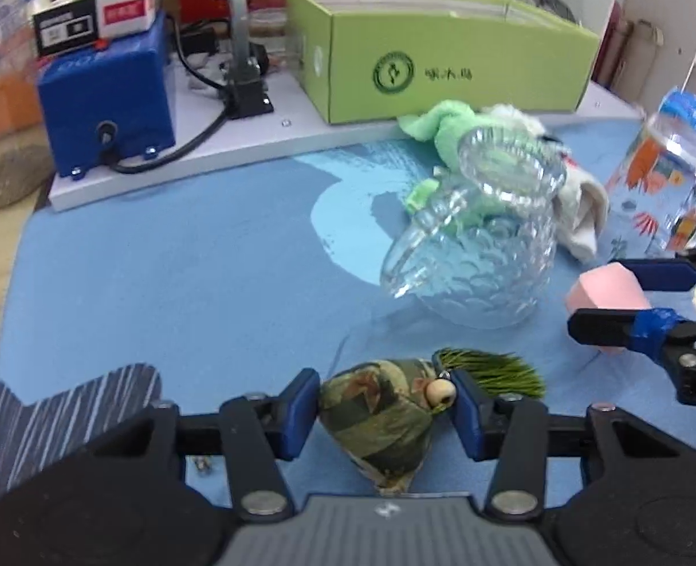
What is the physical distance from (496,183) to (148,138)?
0.244 m

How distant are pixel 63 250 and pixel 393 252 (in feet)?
0.704

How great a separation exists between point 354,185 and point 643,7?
81.7cm

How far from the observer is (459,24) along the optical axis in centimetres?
27.7

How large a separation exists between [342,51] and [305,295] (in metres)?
0.176

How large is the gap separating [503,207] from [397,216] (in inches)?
4.02

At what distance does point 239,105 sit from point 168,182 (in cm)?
8.5

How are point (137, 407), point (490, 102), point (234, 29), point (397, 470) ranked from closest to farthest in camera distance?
point (397, 470) < point (137, 407) < point (234, 29) < point (490, 102)

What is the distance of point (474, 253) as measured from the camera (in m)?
0.188

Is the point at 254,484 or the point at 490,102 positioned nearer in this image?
the point at 254,484

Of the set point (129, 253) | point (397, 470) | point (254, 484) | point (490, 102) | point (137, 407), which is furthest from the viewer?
point (490, 102)

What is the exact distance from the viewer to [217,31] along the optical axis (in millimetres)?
430

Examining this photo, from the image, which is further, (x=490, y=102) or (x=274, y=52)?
(x=274, y=52)

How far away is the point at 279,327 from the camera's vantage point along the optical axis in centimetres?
20.9

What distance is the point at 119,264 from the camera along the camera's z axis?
0.757 feet

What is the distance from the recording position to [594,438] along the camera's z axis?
76 millimetres

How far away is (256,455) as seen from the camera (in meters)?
0.076

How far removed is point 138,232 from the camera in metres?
0.249

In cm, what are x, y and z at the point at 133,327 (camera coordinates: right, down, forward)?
(-11.3, 2.4, 20.3)

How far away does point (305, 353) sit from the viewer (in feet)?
0.656

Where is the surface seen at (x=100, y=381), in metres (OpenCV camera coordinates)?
(-0.123, 0.048, 0.181)

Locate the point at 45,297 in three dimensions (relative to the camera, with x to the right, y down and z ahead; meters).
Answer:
(-0.184, 0.010, 0.210)

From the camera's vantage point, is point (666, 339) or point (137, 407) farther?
point (137, 407)
